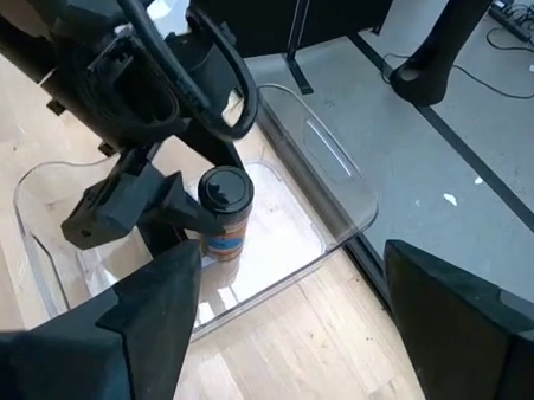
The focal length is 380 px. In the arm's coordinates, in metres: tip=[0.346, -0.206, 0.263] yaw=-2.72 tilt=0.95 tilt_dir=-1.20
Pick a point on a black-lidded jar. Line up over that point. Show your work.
Black-lidded jar: at (227, 215)
Spot straight below the gripper: (247, 381)
Error right in the image ≈ -0.023 m
Error up in the image ≈ 0.101 m
Image right, in the arm's axes = (cos(yaw), sin(yaw)) = (cos(-2.72), sin(-2.72)) = (-0.912, -0.409)
Image up, in the arm's axes = (-sin(yaw), cos(yaw)) = (0.409, -0.912)
Move = error right · image right + error up · image up = -0.023 · (-0.912, -0.409) + 0.101 · (0.409, -0.912) = (0.062, -0.083) m
Goal = tip + move = (0.346, -0.206) + (0.062, -0.083) = (0.408, -0.289) m
Length of the move = √(0.062² + (-0.083)²) = 0.104 m
Already lined up (within 0.02 m)? 0.104 ≥ 0.02, so no
